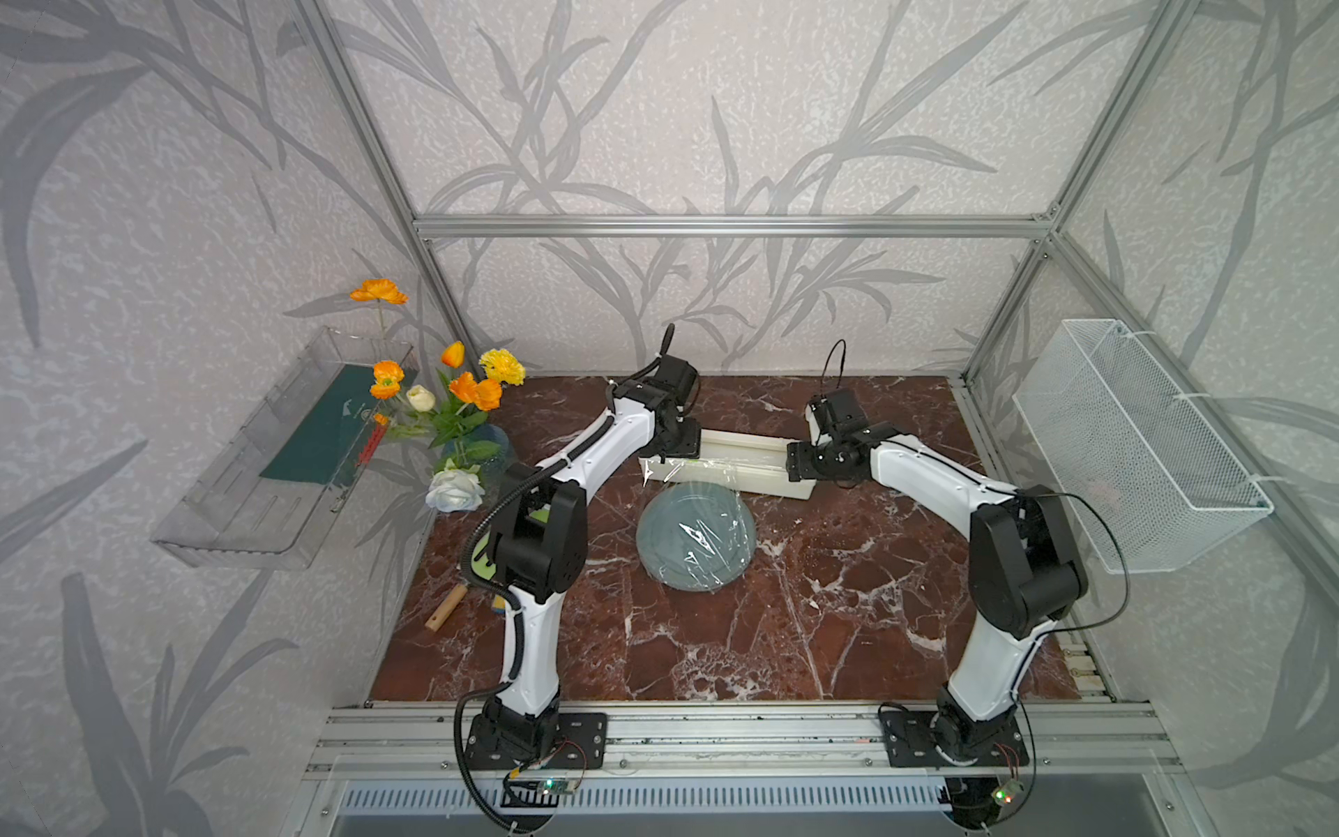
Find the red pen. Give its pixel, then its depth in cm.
(375, 439), 70.8 cm
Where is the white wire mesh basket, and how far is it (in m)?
(1163, 498), 0.617 m
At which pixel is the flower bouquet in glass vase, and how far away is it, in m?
(459, 423), 0.854 m
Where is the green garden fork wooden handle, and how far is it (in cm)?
(452, 598), 87.0 cm
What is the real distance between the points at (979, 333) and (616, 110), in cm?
90.6
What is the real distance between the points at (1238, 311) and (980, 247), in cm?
43.9
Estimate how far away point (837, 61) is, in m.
0.783
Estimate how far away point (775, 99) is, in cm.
82.1
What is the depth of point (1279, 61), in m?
0.610
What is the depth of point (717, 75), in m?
0.796
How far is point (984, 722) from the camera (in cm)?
63.7
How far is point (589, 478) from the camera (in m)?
0.568
